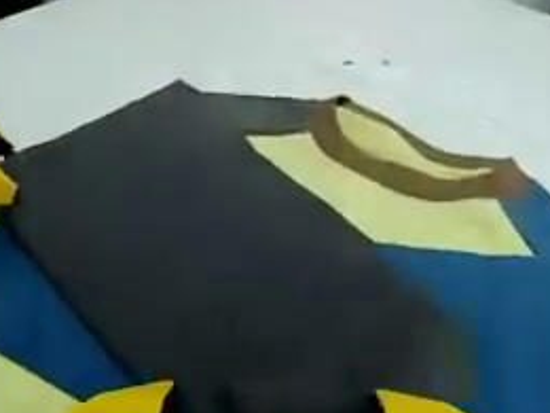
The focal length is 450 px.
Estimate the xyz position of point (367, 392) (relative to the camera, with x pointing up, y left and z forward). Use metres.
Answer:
(-0.061, -0.030, 0.136)

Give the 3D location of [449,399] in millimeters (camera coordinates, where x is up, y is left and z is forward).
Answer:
(-66, -59, 134)

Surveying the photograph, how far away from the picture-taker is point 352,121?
27.0 cm

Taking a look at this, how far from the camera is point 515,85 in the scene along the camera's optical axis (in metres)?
0.365

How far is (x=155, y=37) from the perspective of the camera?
0.413m

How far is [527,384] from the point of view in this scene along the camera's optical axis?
13.6cm

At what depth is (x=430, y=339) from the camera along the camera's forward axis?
0.501ft

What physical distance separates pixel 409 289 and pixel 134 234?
0.118 metres

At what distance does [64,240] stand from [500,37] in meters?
0.547

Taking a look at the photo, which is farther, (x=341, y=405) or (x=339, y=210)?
(x=339, y=210)

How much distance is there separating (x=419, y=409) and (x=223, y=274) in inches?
3.80

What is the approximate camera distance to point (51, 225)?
18.8 cm

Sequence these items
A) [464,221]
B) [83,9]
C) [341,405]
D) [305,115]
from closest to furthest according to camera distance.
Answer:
[341,405] → [464,221] → [305,115] → [83,9]

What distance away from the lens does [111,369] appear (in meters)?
0.139

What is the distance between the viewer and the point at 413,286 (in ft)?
0.567

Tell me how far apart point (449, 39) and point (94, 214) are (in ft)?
1.418

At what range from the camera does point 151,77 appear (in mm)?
332

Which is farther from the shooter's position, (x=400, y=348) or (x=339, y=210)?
(x=339, y=210)

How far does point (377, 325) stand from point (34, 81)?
1.091 ft

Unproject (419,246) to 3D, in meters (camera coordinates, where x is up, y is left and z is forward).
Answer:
(-0.018, -0.065, 0.192)

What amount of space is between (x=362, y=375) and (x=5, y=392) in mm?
125

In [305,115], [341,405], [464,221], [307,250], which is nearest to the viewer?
[341,405]

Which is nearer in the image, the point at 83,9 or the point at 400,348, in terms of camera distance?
the point at 400,348
